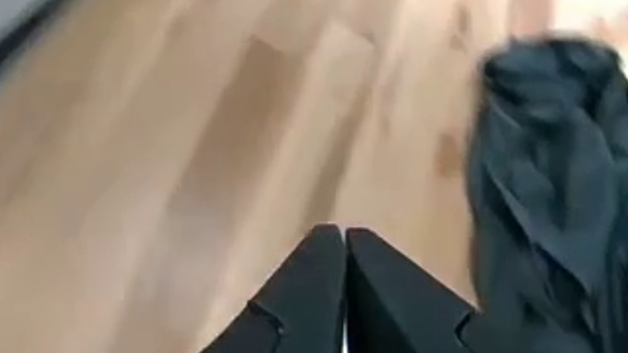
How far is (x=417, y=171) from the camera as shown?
0.431m

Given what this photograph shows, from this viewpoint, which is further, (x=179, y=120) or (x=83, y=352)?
(x=179, y=120)

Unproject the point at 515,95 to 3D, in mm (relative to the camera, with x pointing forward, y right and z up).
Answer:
(493, 154, 63)

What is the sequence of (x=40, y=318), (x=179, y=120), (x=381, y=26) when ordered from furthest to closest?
(x=381, y=26) → (x=179, y=120) → (x=40, y=318)

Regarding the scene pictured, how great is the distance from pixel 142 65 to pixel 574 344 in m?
0.316

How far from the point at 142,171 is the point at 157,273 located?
0.189 ft

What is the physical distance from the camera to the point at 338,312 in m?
0.078

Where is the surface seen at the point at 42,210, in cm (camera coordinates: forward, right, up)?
(30.5, -13.3, -1.7)

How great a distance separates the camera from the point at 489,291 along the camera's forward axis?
0.395m

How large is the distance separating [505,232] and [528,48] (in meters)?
0.191

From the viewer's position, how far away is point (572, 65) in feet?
1.722

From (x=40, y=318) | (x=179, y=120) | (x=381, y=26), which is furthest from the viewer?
(x=381, y=26)

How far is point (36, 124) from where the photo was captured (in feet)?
1.059

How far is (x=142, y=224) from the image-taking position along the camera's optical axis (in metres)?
0.325

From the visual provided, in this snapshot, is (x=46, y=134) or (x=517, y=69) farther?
(x=517, y=69)

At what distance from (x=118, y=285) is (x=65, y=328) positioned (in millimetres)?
32

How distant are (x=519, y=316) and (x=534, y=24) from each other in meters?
0.301

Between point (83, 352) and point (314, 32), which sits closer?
point (83, 352)

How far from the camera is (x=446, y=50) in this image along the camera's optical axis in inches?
19.89

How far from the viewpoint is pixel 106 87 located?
1.154ft

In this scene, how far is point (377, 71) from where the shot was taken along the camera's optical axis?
45.9 centimetres

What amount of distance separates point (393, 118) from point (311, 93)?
0.064 meters

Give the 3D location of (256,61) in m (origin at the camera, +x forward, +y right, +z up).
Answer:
(0.410, -0.038, 0.075)
